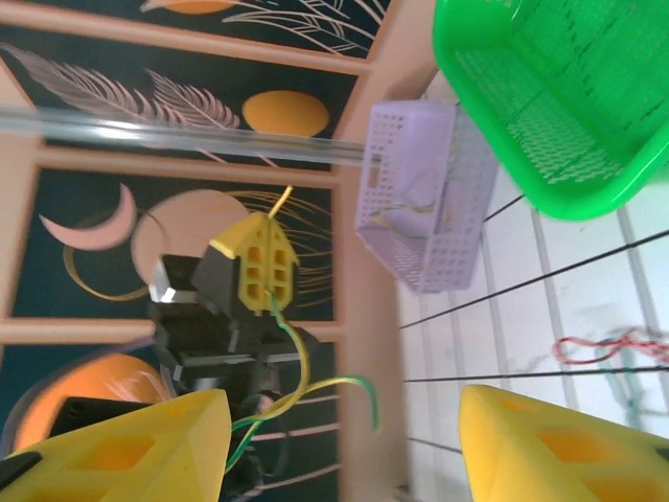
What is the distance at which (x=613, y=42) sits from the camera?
0.365 metres

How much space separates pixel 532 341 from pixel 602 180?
20.3cm

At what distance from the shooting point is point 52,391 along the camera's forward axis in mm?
715

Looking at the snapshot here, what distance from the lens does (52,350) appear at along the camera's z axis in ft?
2.407

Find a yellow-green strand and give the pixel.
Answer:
[303,361]

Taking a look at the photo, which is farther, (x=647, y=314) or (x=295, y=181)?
(x=295, y=181)

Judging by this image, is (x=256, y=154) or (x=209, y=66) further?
(x=256, y=154)

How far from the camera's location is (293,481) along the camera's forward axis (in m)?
0.764

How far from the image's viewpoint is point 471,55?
47.8cm

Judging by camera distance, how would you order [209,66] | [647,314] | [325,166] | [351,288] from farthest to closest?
[325,166] > [351,288] > [209,66] > [647,314]

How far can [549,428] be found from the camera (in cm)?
7.0

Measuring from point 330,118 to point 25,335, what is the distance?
71.3 centimetres

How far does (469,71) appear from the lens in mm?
454

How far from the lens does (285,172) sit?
0.950 m

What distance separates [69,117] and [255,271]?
80.7 centimetres

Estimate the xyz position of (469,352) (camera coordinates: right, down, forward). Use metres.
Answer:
(0.189, 0.136, 0.575)

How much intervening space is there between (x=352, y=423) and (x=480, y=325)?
1.280 feet

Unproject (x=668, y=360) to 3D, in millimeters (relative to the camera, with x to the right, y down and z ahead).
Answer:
(255, 80, 312)
